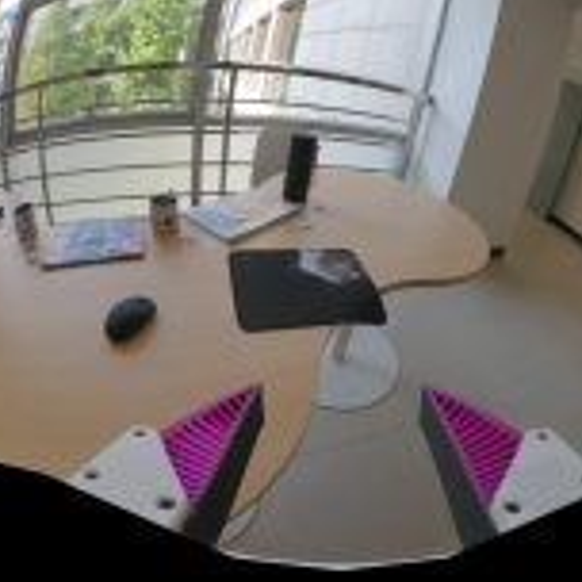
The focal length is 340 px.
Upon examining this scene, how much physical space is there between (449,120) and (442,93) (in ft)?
0.766

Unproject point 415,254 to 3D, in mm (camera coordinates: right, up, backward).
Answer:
(326, 94, -838)

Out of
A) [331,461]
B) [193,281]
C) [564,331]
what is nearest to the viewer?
[193,281]

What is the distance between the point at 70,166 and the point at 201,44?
111.7cm

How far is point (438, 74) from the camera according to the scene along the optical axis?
72.57 inches

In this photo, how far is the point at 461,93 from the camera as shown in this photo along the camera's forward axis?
5.541 feet

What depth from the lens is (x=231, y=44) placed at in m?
1.617

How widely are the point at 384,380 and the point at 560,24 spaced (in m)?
2.877

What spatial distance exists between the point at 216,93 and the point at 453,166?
5.174ft

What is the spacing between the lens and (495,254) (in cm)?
257.5

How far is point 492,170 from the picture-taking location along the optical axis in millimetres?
1947

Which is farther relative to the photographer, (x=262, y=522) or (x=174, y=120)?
(x=174, y=120)

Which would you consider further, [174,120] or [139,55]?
[174,120]

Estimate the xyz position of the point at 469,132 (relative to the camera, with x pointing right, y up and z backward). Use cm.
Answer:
(109.2, 99.7, -171.4)

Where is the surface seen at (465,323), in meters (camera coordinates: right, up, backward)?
(1.034, -0.211, -1.815)

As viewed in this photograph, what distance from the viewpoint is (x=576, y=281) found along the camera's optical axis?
245.0cm

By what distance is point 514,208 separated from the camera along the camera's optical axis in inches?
88.99

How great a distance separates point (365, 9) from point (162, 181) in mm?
2590

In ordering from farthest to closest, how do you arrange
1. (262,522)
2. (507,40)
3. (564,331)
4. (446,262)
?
(564,331) > (507,40) > (262,522) > (446,262)

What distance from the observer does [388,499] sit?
1.007 m

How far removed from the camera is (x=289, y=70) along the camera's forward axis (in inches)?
65.82

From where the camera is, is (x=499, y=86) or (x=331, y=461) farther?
(x=499, y=86)

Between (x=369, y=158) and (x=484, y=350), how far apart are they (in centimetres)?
160.2
